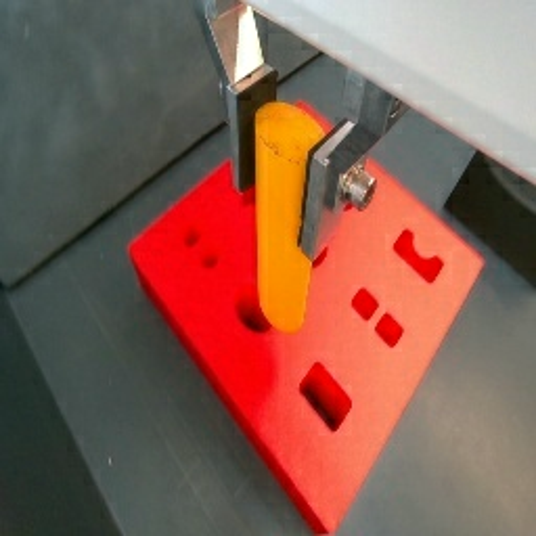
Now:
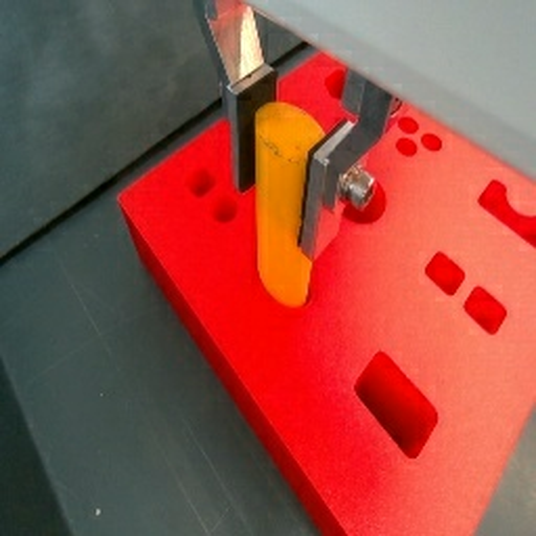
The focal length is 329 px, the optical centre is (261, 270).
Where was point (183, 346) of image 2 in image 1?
[176, 353]
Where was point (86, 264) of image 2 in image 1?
[95, 286]
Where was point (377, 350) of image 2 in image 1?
[315, 360]
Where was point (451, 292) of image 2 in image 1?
[367, 317]
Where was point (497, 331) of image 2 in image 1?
[395, 344]
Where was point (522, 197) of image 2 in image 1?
[424, 242]
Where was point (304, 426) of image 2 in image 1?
[264, 412]
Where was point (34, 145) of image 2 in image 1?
[49, 187]
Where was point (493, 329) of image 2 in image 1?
[392, 343]
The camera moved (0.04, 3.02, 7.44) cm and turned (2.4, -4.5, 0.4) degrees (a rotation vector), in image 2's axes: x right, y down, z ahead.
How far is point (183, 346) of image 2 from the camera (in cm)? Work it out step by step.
Same point in image 1: (176, 353)
Lens distortion: small, but non-square pixels can throw off triangulation
Estimated depth ≈ 22.7 cm
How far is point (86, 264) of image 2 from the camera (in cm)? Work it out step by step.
Same point in image 1: (95, 286)
Lens distortion: small
With the camera's turn undone = (95, 286) rotated by (-2.4, 4.5, -0.4) degrees = (126, 300)
Shift in x = 126 - 86 = 40 px
Pixels from centre = 126 - 261 = -135 px
Depth = (focal length · move right - pixels from centre · move ahead) / shift = (329 · 0.04 - (-135) · 7.44) / 40 = (13.16 - (-1004.4)) / 40 = 1017.56 / 40 = 25.4 cm
